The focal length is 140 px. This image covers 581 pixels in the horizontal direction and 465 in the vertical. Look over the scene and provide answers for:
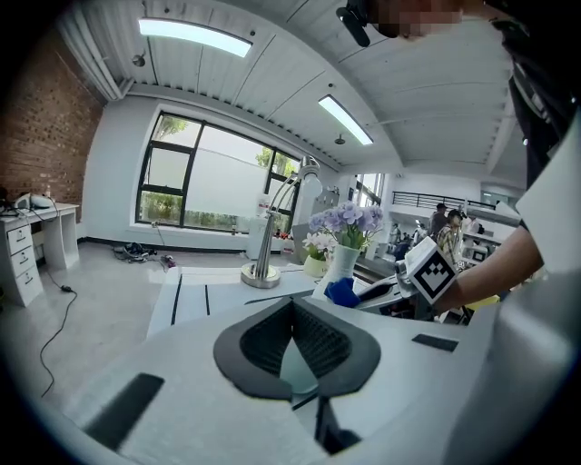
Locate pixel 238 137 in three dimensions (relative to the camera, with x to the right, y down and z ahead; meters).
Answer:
(-0.641, -1.201, 1.456)

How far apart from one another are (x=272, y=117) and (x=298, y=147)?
21.30 inches

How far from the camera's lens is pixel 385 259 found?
2261 millimetres

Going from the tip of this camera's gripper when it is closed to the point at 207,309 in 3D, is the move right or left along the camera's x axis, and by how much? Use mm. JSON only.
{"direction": "left", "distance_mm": 120}

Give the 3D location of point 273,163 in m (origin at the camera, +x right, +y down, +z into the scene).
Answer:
(-0.221, -0.967, 1.779)

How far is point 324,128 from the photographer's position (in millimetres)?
1332

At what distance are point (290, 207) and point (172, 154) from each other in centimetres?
171.1

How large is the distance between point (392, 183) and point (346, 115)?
4.748 metres

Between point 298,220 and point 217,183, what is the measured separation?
1.207 meters

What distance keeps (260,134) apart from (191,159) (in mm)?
860

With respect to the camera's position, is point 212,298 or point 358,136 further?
point 358,136

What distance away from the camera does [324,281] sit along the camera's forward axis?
0.182 m

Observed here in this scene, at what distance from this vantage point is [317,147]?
1813 mm

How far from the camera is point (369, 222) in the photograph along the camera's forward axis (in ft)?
0.468

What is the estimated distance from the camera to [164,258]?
3.225ft

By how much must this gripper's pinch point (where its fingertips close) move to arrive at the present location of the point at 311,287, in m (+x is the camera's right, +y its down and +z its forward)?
(0.042, 0.068, 0.185)

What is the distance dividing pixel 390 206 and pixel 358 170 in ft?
11.658

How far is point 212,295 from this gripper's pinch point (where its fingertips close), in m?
0.158

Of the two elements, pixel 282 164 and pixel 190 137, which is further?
pixel 282 164

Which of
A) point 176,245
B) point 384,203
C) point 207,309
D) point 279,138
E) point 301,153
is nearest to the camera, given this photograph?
point 207,309

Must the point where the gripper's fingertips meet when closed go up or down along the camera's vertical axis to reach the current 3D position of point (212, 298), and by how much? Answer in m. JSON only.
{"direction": "down", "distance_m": 0.046}

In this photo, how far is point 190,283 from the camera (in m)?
0.197

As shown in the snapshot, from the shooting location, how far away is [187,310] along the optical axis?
14.3cm

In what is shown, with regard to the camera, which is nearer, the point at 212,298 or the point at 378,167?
the point at 212,298

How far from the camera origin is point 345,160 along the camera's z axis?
198.7cm

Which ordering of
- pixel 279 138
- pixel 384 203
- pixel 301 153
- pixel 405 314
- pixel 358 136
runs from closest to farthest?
1. pixel 405 314
2. pixel 358 136
3. pixel 279 138
4. pixel 301 153
5. pixel 384 203

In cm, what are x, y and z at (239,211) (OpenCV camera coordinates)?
(-65.2, -29.0, 170.5)
